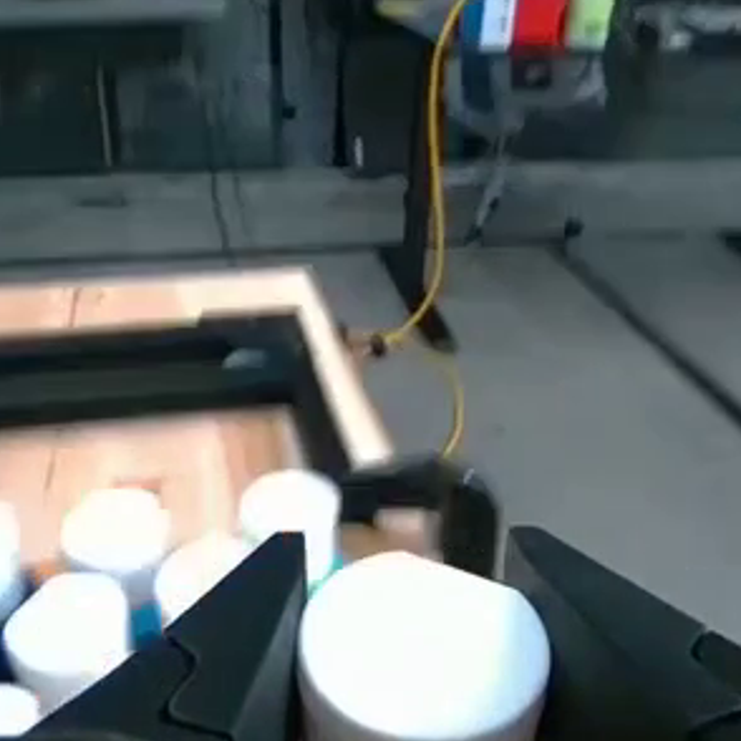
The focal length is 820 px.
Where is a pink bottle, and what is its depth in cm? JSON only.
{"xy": [417, 719], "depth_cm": 7.7}
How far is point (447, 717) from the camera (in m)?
0.077
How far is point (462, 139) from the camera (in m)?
3.047
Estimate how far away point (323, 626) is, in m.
0.085
